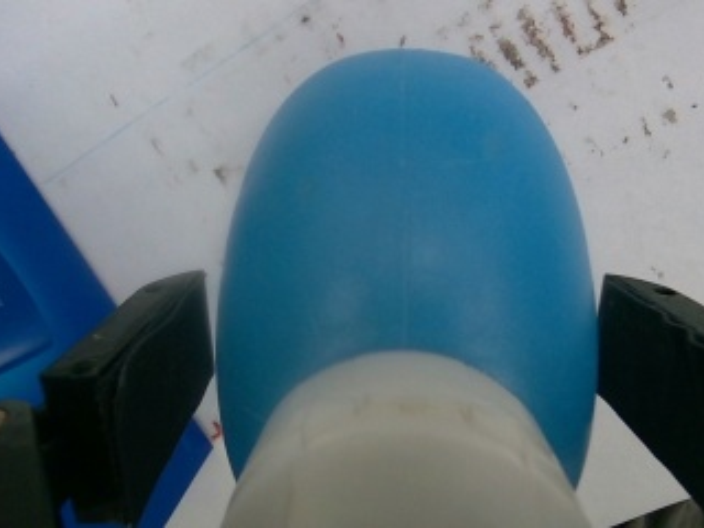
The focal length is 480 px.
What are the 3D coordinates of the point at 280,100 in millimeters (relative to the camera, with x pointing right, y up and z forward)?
(-32, 72, 210)

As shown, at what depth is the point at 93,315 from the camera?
22.5cm

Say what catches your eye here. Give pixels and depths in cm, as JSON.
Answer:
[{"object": "blue bottle", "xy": [403, 232], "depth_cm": 7.3}]

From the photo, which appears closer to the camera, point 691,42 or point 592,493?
point 691,42

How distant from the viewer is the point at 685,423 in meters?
0.07

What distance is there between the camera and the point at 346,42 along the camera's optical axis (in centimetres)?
20.2

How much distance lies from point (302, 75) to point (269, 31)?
23 millimetres

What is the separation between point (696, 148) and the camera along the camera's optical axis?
0.20m

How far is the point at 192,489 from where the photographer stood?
26.8cm

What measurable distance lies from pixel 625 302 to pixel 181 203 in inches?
7.63

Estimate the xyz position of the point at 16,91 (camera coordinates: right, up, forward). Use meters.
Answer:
(-0.155, 0.080, 0.218)

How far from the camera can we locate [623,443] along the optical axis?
24.0 cm

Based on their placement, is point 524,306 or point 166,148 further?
point 166,148

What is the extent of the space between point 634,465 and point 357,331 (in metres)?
0.24

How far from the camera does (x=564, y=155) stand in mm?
207

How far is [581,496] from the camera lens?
24.9cm

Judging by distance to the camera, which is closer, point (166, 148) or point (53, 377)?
point (53, 377)

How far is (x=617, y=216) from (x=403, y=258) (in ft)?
0.59
